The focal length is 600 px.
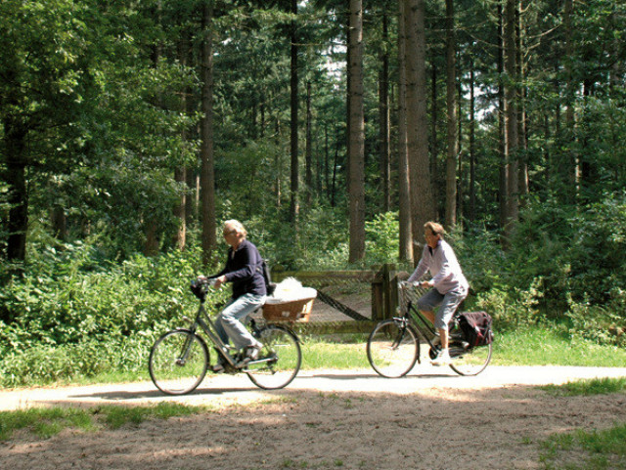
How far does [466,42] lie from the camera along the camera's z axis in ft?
111

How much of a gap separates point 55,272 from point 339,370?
4.52 m

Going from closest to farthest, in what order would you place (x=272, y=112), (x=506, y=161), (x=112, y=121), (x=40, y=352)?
1. (x=40, y=352)
2. (x=112, y=121)
3. (x=506, y=161)
4. (x=272, y=112)

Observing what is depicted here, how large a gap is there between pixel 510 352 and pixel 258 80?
36483mm

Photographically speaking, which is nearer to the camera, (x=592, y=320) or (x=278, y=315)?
(x=278, y=315)

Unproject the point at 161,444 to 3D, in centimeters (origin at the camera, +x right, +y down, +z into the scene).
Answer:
(-132, 183, 527)

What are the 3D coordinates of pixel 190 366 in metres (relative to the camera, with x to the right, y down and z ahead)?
(-1.47, 1.58, 7.23)

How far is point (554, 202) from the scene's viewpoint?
1471 cm

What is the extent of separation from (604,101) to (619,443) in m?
11.5

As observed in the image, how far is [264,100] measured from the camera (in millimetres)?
46250

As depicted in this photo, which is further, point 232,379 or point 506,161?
point 506,161

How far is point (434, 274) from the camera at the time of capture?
841cm

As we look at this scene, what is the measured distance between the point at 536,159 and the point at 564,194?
271 cm

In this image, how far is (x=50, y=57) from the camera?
402 inches

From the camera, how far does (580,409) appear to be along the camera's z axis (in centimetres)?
643

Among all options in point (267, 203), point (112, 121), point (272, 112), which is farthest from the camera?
point (272, 112)

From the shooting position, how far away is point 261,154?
36.1m

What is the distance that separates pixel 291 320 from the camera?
8.38 metres

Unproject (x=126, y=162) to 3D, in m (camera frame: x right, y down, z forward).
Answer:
(-3.77, -1.46, 12.23)

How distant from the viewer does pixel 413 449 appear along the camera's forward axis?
16.9 feet

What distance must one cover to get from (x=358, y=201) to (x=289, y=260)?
18.4ft

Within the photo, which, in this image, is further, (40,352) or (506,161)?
(506,161)

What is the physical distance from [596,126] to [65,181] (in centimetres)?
1163
